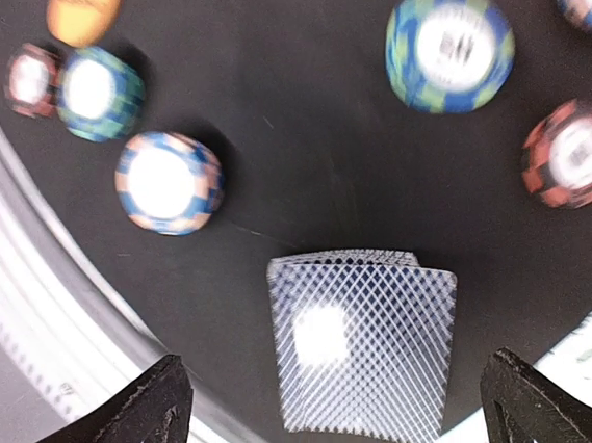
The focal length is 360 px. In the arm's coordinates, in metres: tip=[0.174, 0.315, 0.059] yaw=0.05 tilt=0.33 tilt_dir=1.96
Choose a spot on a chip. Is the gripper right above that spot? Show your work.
Chip: pixel (573, 150)
Going straight down, the gripper lands at: (349, 302)
Error right in the picture ≈ 0.092 m
Error up in the picture ≈ 0.064 m
Picture right, in the arm's axes = (cos(yaw), sin(yaw)) = (cos(0.05), sin(0.05)) = (0.999, 0.050)
Picture up, in the arm's axes = (-sin(yaw), cos(yaw)) = (-0.050, 0.999)
Move = error right × picture right + error up × picture up = 0.092 × (0.999, 0.050) + 0.064 × (-0.050, 0.999) = (0.089, 0.069) m
Target = tip + move = (0.174, 0.315) + (0.089, 0.069) = (0.263, 0.384) m
Distance to move = √(0.089² + 0.069²) = 0.113 m
Lined up (within 0.02 m)? 0.113 ≥ 0.02, so no
